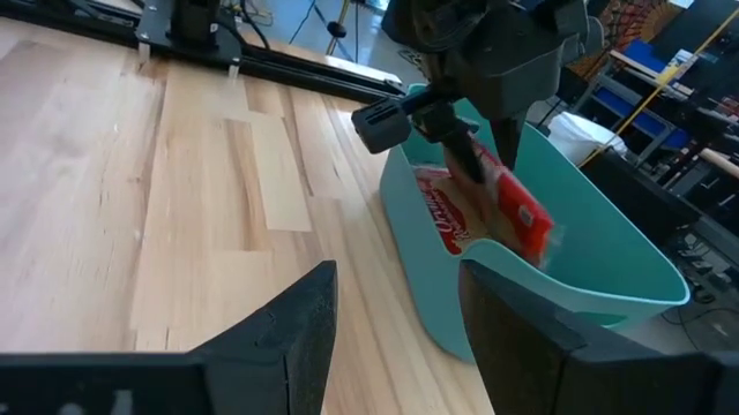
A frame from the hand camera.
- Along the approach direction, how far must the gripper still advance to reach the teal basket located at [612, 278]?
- 0.189 metres.
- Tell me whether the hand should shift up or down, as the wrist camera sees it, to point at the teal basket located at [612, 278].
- Down.
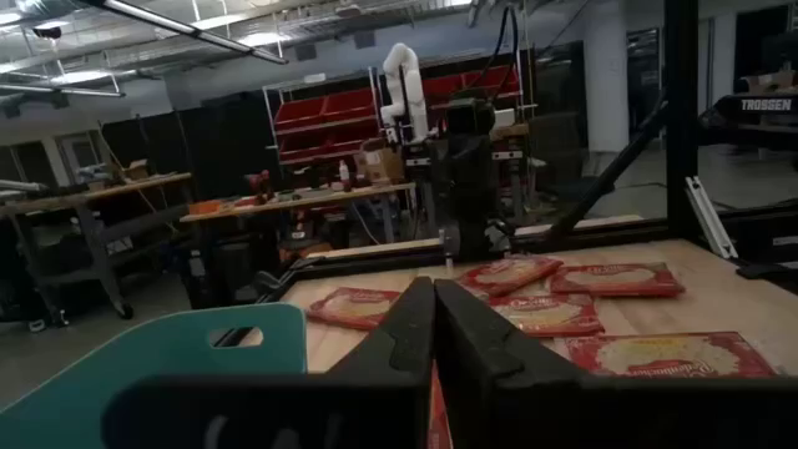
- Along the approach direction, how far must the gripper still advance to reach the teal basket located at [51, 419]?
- 0.144 metres.
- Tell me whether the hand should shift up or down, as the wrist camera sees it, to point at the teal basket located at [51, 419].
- Down.
